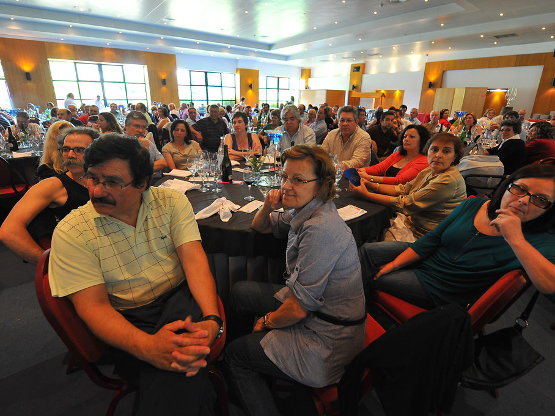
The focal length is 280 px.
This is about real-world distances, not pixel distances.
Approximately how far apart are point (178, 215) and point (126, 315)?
1.74 ft

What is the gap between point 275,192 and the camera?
5.38 ft

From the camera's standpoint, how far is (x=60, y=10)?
10039 mm

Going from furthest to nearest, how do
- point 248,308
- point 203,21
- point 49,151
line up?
point 203,21 → point 49,151 → point 248,308

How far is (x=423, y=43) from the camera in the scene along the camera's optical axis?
478 inches

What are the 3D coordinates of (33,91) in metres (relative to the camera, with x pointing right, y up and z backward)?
(-11.34, 5.42, -13.25)

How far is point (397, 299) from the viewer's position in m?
1.78

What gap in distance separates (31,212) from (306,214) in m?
1.63

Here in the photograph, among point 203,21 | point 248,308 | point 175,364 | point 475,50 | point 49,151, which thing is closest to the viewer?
point 175,364

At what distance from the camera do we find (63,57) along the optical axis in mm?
13562

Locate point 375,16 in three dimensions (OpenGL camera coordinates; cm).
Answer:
(352, 685, -1000)

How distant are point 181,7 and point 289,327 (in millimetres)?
11203

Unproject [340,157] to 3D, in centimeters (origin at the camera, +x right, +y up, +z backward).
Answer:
(88, 69, -388)

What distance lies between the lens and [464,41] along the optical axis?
1147 cm

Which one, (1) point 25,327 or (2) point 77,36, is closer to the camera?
(1) point 25,327

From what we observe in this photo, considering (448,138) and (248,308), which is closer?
(248,308)

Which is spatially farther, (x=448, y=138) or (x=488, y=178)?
(x=488, y=178)

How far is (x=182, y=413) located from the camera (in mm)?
1052

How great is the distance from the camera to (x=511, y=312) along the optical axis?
8.37ft

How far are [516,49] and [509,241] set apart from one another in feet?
52.8

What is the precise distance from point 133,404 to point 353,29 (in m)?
13.2

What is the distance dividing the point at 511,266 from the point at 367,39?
14.1 metres

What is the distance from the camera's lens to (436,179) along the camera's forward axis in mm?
2175
